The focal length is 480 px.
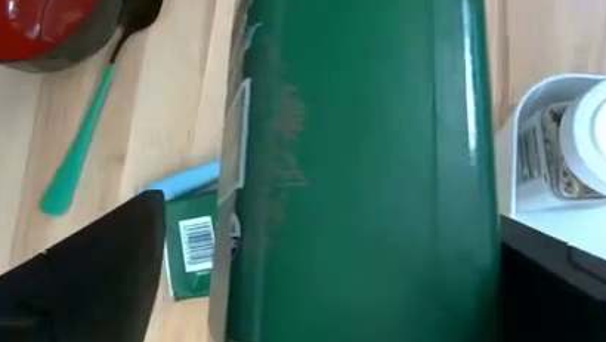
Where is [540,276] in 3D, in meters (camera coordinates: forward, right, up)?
(0.078, 0.036, -0.016)

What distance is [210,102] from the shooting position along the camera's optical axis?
1.028 ft

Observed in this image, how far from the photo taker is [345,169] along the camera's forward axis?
7.4 centimetres

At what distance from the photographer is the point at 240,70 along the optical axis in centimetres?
7.7

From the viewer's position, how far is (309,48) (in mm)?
75

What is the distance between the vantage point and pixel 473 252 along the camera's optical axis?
76 mm

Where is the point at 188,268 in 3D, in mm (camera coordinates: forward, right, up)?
(271, -65, -55)

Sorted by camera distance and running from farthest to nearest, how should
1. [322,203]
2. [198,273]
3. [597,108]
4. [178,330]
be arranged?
[178,330] → [198,273] → [597,108] → [322,203]

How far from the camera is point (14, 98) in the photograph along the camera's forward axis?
12.93 inches

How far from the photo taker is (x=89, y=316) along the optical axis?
0.223ft

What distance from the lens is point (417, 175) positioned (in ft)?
0.248

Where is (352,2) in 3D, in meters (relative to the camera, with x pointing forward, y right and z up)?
(0.077, 0.008, 0.027)

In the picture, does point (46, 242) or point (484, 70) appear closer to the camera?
point (484, 70)

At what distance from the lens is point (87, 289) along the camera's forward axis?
67mm

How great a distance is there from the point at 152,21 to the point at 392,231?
0.978ft

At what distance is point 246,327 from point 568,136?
0.161 meters

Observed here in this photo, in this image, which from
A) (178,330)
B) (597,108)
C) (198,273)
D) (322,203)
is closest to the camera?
(322,203)

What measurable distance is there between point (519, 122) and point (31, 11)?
303 mm

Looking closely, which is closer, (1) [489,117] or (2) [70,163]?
(1) [489,117]

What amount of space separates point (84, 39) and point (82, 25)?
15mm

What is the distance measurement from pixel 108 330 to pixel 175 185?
22.6cm

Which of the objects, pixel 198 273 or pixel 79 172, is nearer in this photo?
pixel 198 273

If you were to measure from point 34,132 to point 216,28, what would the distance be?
0.149 meters
